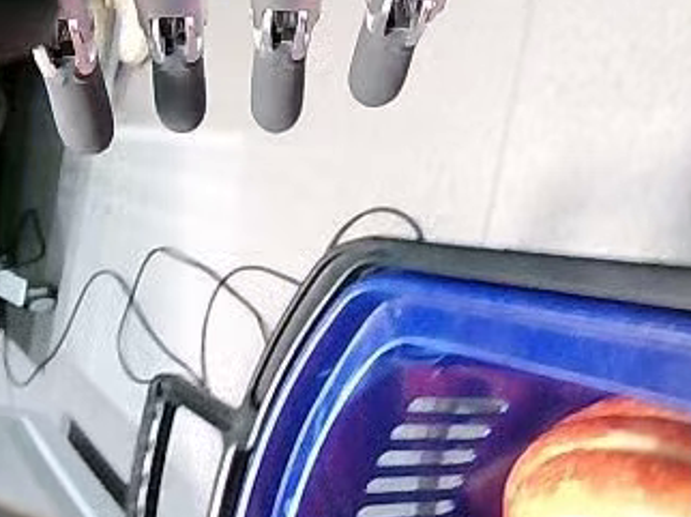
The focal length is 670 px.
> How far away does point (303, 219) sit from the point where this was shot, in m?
0.784
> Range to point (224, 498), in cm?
28.1
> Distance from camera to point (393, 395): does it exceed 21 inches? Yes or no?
no
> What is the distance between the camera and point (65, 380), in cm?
113.1
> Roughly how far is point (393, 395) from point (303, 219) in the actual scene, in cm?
52.4
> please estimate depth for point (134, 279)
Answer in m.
1.026
